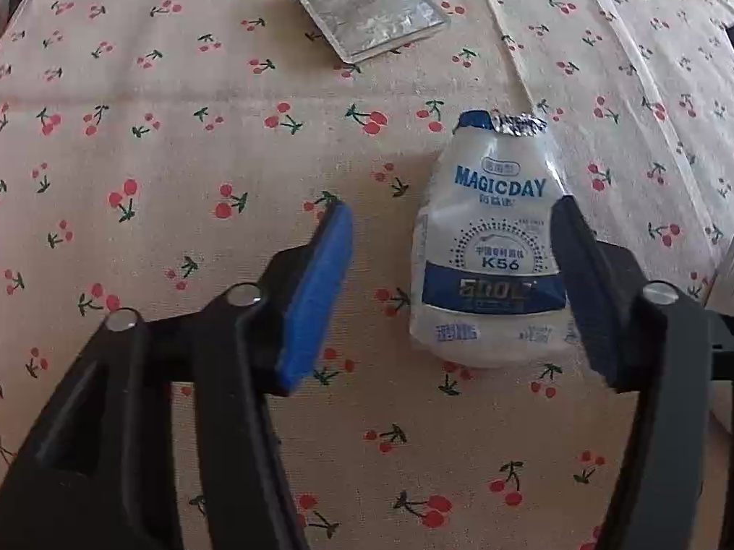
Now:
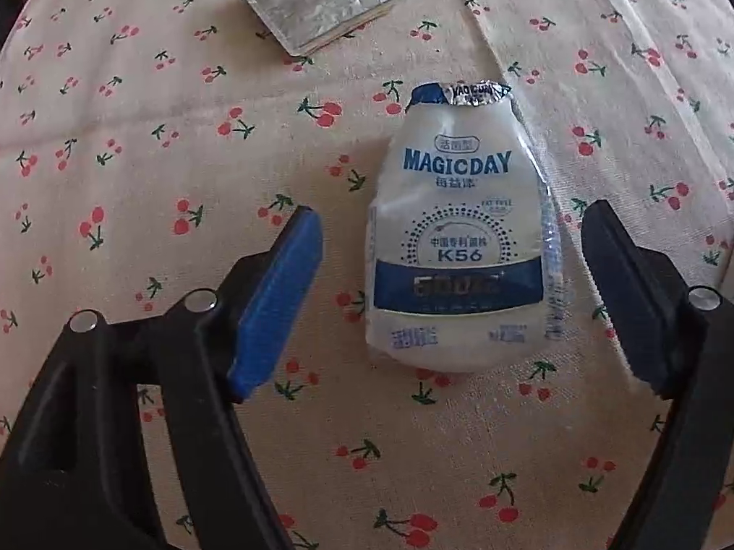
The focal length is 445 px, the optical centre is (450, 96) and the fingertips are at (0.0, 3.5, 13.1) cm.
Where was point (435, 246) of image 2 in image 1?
[480, 254]
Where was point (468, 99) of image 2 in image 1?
[511, 129]
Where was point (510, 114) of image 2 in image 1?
[545, 147]
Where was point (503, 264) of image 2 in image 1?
[536, 274]
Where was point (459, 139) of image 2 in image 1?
[502, 163]
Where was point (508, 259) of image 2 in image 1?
[540, 270]
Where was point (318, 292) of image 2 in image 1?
[358, 287]
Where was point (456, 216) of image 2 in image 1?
[498, 229]
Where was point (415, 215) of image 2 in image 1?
[463, 225]
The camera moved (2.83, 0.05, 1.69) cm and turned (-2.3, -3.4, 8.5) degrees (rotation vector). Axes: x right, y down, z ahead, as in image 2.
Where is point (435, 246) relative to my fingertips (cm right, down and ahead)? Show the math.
Same point in image 1: (480, 254)
Lens distortion: small
With the camera's turn undone = (480, 254) rotated by (2.3, 3.4, -8.5) degrees = (528, 227)
Parallax in x = 528 − 435 = 93 px
Pixels from centre = 528 − 450 = 78 px
Depth = (focal length × move right − pixels from centre × move ahead) / parallax = (445 × 2.83 − 78 × 1.69) / 93 = (1259.35 − 131.82) / 93 = 1127.53 / 93 = 12.1 cm
Right of the camera ≈ -0.4 cm
Down from the camera ≈ 4.3 cm
Offset = (right, down, depth) − fingertips = (-0.4, 4.3, 12.1) − (0.0, 3.5, 13.1) = (-0.4, 0.8, -1.0) cm
Between the fingers? yes
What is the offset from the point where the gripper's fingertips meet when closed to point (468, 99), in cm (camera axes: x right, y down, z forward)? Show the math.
Same point in image 1: (511, 129)
Lens distortion: small
With the camera's turn undone = (511, 129) rotated by (2.3, 3.4, -8.5) degrees = (541, 100)
Parallax in x = 541 − 468 = 73 px
Pixels from centre = 541 − 450 = 91 px
Depth = (focal length × move right − pixels from centre × move ahead) / parallax = (445 × 2.83 − 91 × 1.69) / 73 = (1259.35 − 153.79) / 73 = 1105.56 / 73 = 15.1 cm
Right of the camera = (x − centre x) × depth / focal length = (468 − 450) × 15.1 / 445 = 0.6 cm
Down from the camera = (y − centre y) × depth / focal length = (99 − 96) × 15.1 / 445 = 0.1 cm
Offset = (right, down, depth) − fingertips = (0.6, 0.1, 15.1) − (0.0, 3.5, 13.1) = (0.6, -3.4, 2.0) cm
Between the fingers? no
